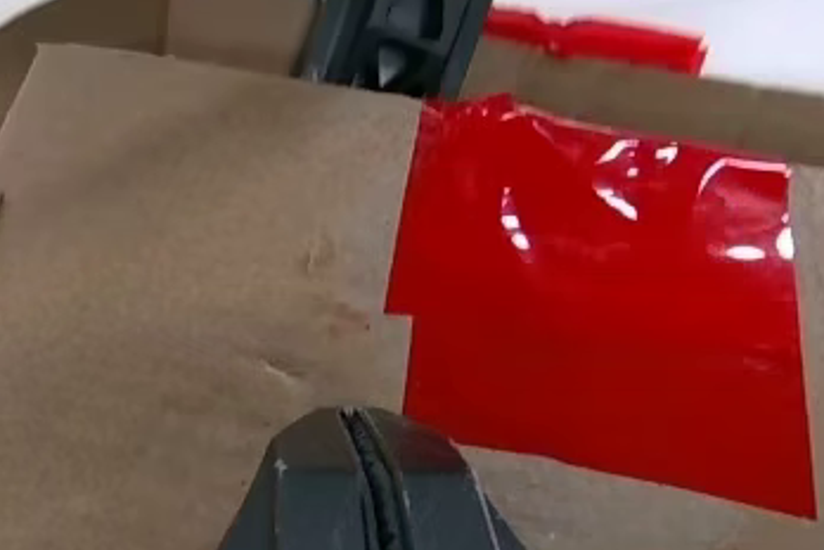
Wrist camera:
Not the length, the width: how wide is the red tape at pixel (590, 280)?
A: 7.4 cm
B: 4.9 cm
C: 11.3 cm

B

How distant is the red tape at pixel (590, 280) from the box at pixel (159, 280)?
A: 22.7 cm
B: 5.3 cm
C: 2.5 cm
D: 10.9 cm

B

